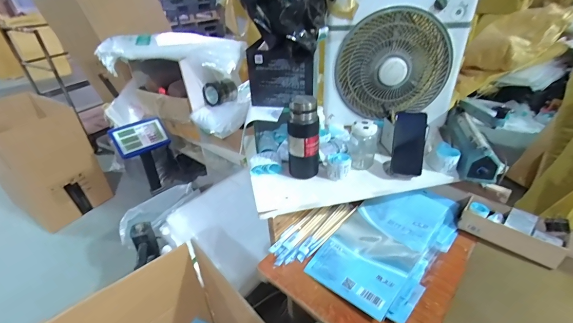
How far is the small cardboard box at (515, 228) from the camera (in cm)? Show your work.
Edges: (463, 208), (568, 254)
Real size ≈ 27.9 cm
Size in pixels = √((568 - 463)² + (254 - 208)²) = 115 px
Focal length ≈ 290 px
Depth = focal length × real size / size in pixels = 290 × 27.9 / 115 = 70.4 cm
